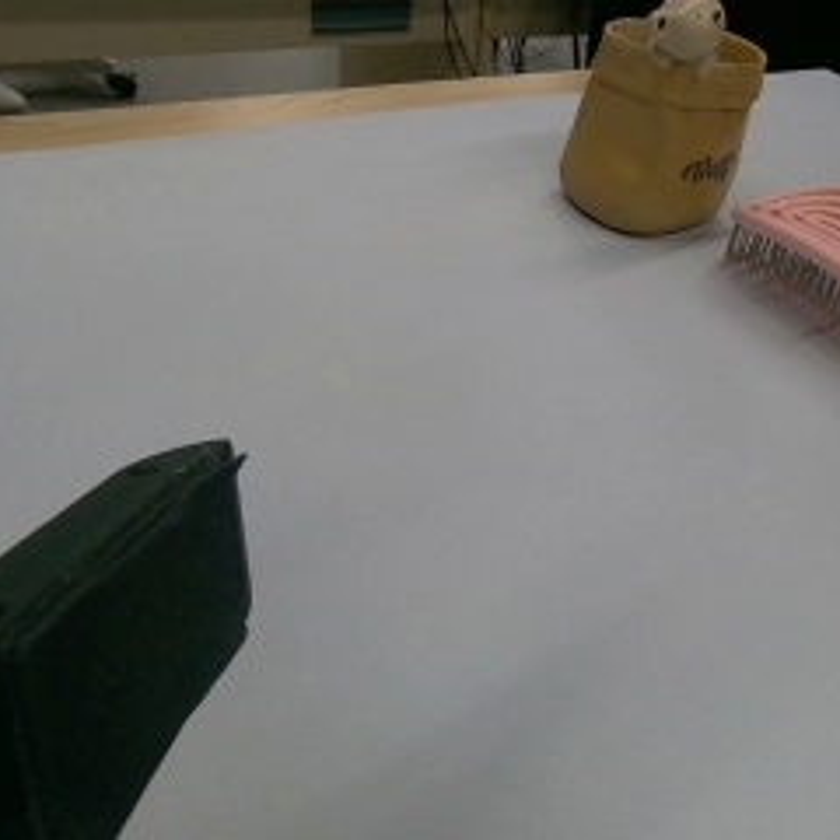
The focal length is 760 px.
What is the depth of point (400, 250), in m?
0.312
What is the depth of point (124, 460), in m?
0.203
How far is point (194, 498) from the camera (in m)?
0.073
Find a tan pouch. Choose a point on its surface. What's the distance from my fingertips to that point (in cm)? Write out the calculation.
Where the fingertips would meet: at (597, 471), depth ≈ 11.4 cm
Tan pouch: at (649, 166), depth ≈ 33.0 cm
Ahead = object depth - fingertip depth = 33.0 - 11.4 = 21.6 cm
Right of the fingertips ≈ 4.1 cm
Down from the fingertips ≈ -11.8 cm
Distance = √(ahead² + right² + down²) = √(21.6² + 4.1² + (-11.8)²) = 25.0 cm
